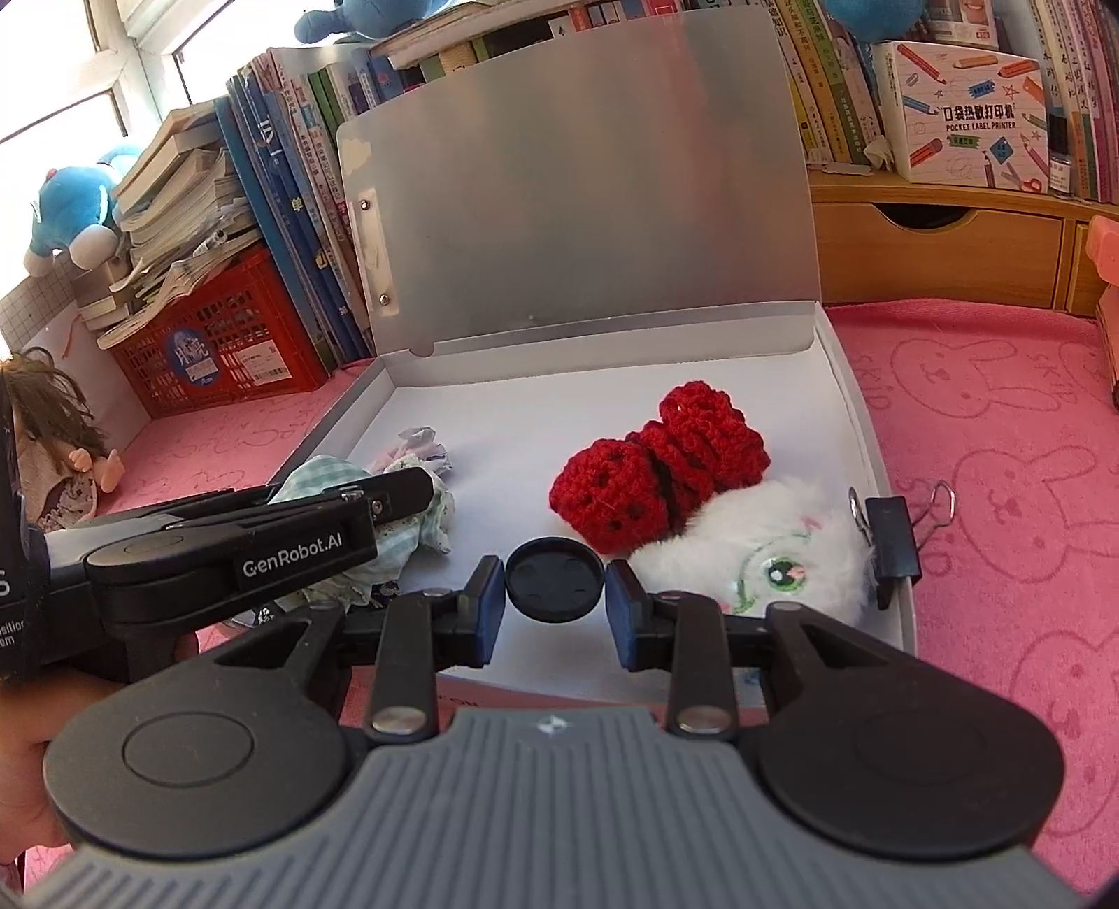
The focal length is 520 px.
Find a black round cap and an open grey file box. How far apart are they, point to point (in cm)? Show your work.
Black round cap: pixel (554, 580), depth: about 14.3 cm
Open grey file box: pixel (864, 419), depth: about 18.0 cm
Offset in the image plane: about 13.2 cm
Depth offset = 18.0 - 14.3 = 3.7 cm
Total distance = sqrt(offset in the image plane^2 + depth offset^2) = sqrt(13.2^2 + 3.7^2) = 13.7 cm
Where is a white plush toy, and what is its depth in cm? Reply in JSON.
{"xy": [770, 553], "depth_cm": 14.1}
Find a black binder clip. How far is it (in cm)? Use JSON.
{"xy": [892, 535], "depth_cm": 13.7}
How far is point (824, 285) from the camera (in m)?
0.295
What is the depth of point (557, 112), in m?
0.273
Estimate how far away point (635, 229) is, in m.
0.292
